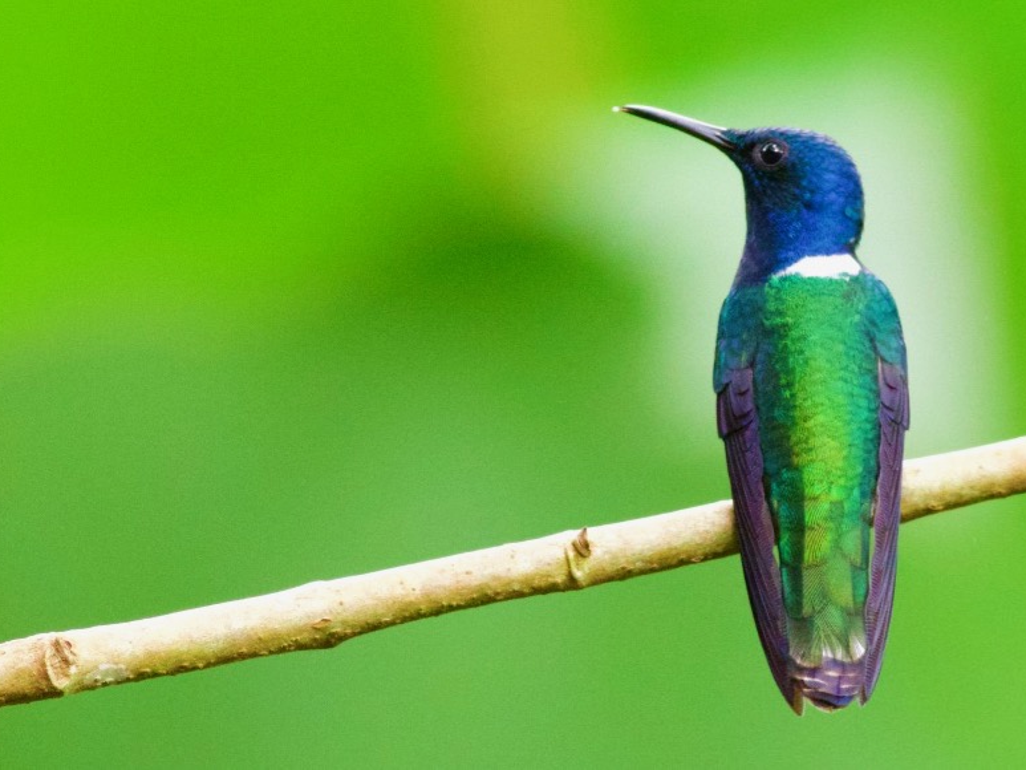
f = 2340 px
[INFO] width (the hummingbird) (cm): 3.1
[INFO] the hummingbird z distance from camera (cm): 38.3
